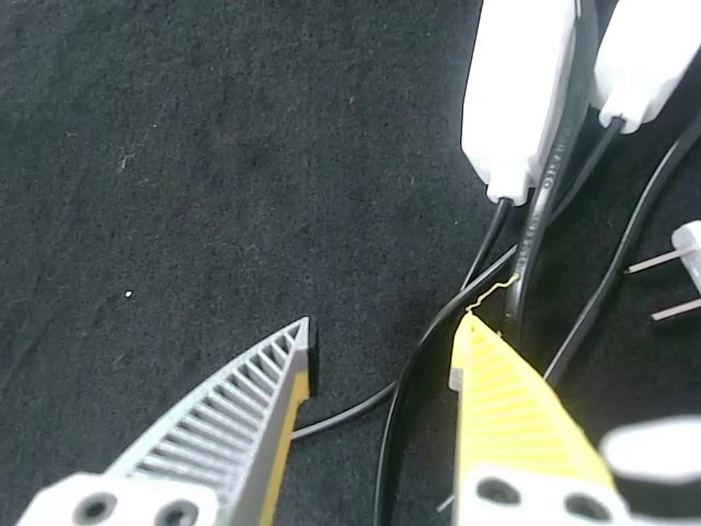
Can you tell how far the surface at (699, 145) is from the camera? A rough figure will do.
0.13 m
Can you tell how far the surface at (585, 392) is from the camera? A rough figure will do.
0.13 m
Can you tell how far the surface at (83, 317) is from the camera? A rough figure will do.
0.19 m
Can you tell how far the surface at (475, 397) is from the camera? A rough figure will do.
0.10 m
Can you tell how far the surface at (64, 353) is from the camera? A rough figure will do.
0.19 m
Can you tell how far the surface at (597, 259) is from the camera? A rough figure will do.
0.14 m
